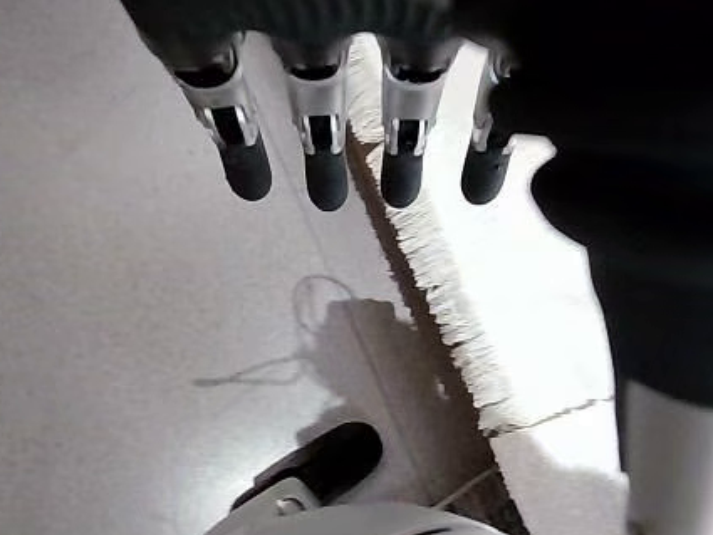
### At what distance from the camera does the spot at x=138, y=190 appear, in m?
roughly 0.633 metres

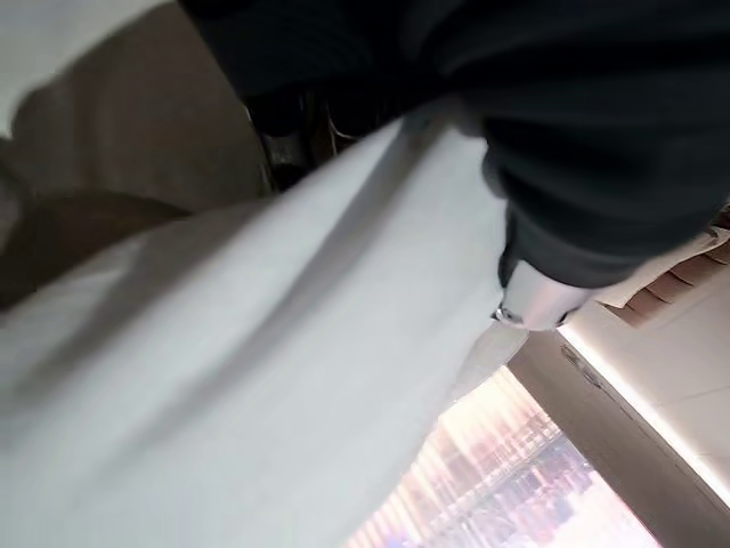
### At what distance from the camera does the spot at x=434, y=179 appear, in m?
roughly 0.087 metres

